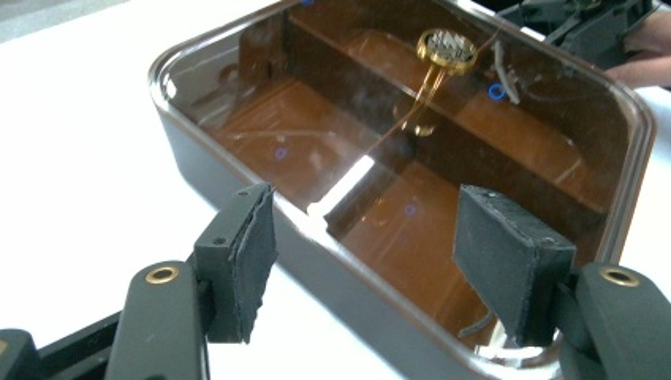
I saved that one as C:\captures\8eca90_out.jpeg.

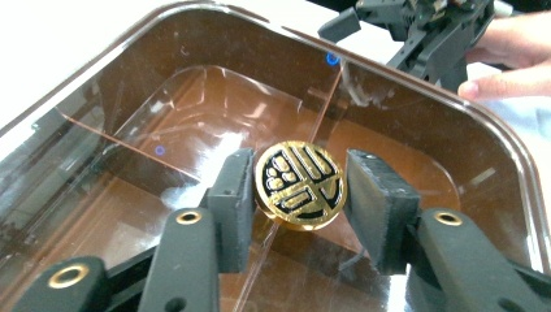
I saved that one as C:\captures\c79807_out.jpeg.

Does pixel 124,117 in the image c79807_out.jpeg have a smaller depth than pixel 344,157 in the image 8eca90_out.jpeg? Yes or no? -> Yes
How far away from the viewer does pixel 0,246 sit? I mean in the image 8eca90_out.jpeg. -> About 18.2 cm
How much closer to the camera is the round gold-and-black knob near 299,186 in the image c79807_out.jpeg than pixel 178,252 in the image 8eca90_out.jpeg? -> 10.2 cm
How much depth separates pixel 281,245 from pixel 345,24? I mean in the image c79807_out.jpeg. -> About 10.4 cm
